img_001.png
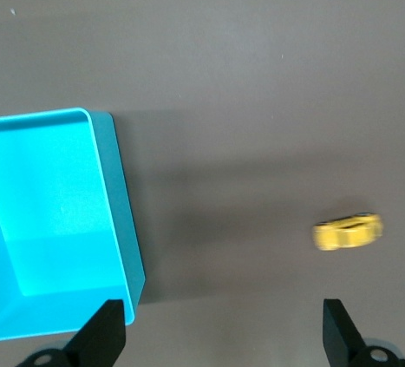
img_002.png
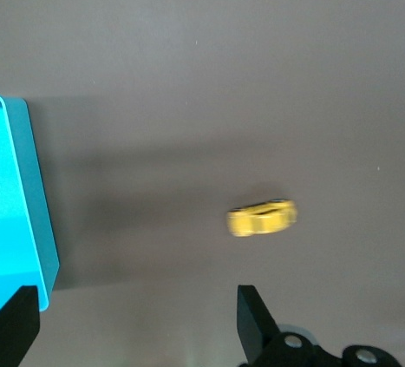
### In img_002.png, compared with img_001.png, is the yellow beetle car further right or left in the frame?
left

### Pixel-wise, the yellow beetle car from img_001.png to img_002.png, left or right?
left

